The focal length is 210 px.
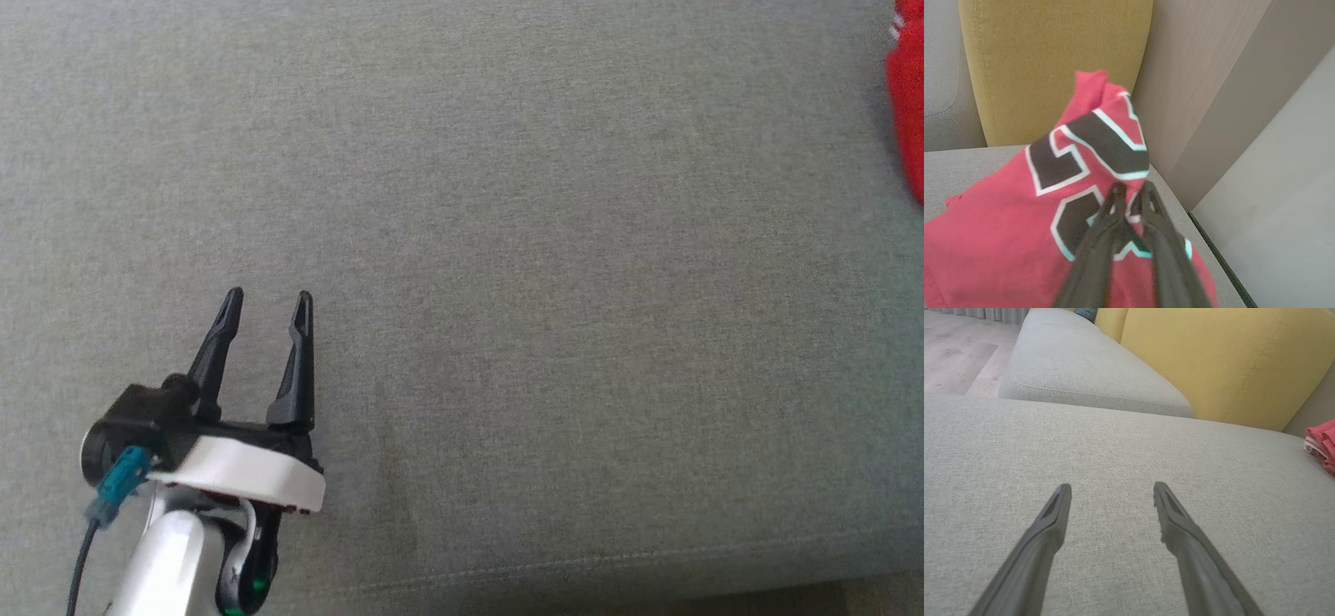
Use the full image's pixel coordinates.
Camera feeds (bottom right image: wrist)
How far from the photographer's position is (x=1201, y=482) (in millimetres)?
250

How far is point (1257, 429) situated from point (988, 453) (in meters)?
0.567

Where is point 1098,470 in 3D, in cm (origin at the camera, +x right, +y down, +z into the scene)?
(-3.3, 0.9, 21.8)

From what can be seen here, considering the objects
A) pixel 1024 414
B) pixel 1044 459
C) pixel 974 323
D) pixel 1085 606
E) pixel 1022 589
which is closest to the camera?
pixel 1022 589

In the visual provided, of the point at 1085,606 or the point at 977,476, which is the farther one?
the point at 977,476

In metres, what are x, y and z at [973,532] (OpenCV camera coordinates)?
(-0.109, 0.050, 0.133)

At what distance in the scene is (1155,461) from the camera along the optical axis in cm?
25.9

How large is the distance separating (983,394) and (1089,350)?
27.37 inches

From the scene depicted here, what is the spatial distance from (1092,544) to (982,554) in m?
0.074

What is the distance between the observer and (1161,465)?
0.254 meters

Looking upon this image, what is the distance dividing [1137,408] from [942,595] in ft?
1.800

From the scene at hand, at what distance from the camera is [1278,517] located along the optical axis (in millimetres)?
240

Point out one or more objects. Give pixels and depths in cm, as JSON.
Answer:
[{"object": "yellow back cushion", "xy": [1222, 363], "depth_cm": 64.6}]

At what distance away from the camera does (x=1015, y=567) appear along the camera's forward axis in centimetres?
5.8

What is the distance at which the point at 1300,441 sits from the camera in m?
0.540

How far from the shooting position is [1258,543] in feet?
0.661

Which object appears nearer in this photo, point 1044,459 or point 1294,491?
point 1044,459

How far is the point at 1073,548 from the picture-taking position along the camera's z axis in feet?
0.480
